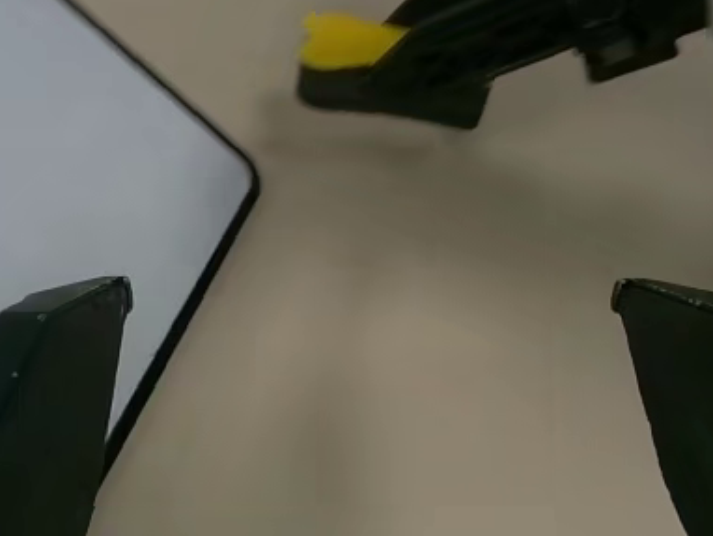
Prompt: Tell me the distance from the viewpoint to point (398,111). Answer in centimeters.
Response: 25.9

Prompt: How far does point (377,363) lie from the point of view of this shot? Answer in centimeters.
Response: 23.1

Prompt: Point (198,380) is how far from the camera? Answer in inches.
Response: 8.7

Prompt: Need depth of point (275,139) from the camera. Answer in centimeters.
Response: 30.1

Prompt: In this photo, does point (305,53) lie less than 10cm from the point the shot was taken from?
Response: no

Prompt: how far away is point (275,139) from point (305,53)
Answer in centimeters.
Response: 5.1

